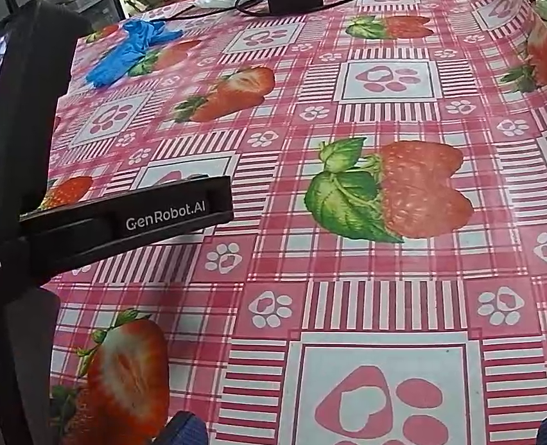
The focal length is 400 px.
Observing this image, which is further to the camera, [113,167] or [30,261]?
[113,167]

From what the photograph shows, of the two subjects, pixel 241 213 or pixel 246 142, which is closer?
pixel 241 213

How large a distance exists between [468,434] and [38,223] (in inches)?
6.06

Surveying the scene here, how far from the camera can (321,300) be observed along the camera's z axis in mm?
163

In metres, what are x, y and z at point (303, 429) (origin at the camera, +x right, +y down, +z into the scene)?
(0.008, 0.074, 0.129)

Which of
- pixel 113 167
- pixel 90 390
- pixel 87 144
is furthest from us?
pixel 87 144

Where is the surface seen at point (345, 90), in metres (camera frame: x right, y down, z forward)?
(0.048, -0.097, 0.275)

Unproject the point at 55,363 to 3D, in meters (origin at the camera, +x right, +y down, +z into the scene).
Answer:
(-0.121, 0.065, 0.180)

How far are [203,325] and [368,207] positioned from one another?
0.313 feet

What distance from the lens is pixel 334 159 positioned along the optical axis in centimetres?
22.1

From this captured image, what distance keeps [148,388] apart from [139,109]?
26.4cm

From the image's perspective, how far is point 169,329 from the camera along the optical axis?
0.174m

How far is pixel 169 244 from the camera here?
0.210 metres

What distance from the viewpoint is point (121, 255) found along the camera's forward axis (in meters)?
0.216

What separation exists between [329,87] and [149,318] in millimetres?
202

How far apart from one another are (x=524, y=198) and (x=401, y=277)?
3.09 inches

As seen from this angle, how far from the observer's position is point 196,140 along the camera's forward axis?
273 mm

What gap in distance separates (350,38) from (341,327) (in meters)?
0.293

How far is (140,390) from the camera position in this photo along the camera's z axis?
0.516ft

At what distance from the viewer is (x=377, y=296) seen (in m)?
0.156

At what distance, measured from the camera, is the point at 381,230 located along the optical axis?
179 mm

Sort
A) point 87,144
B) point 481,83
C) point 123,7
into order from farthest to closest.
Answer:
point 123,7, point 87,144, point 481,83

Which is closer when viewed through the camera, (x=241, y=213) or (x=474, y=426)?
(x=474, y=426)
